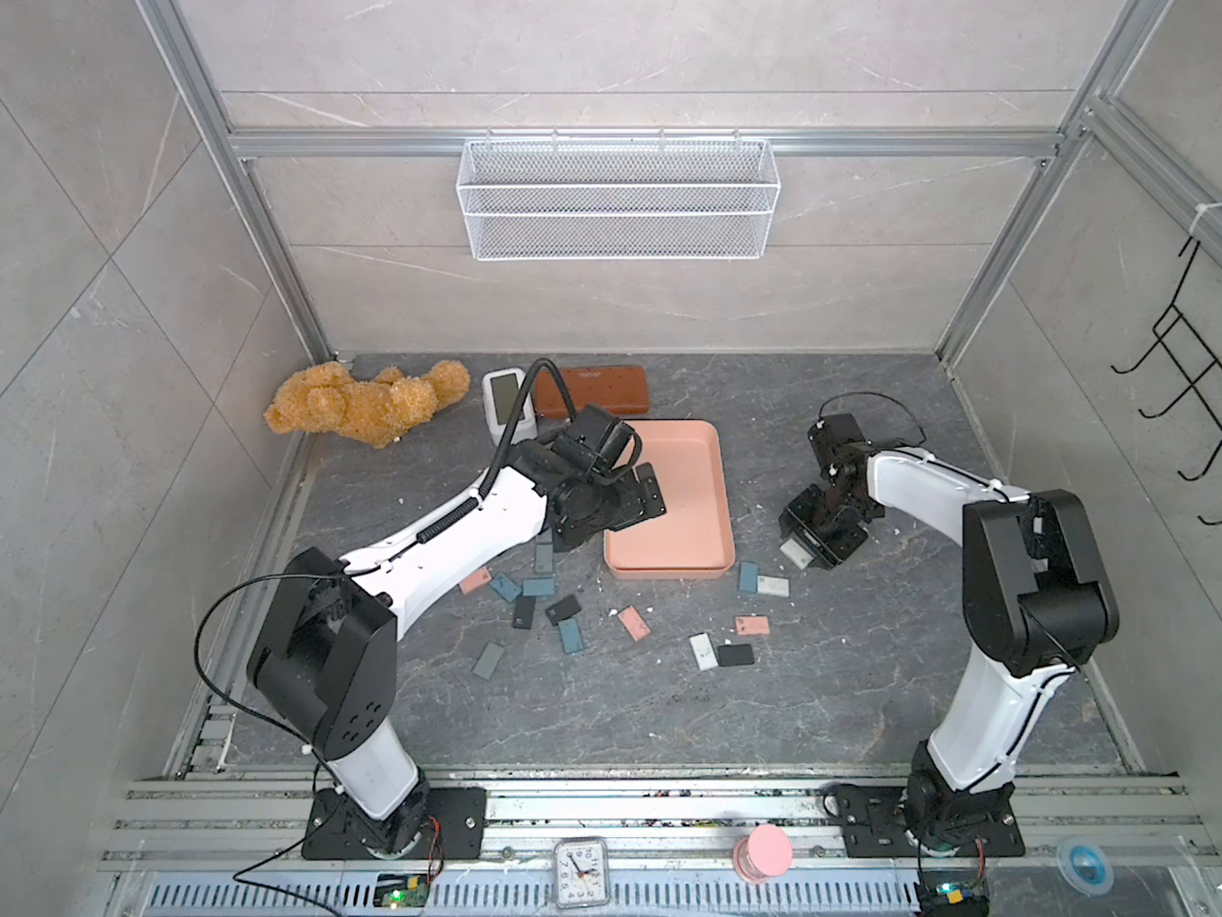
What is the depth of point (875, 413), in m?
1.15
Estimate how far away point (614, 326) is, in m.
1.22
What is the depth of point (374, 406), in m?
1.02
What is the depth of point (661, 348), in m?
1.27
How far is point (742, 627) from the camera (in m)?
0.90
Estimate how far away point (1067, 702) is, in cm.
84.4
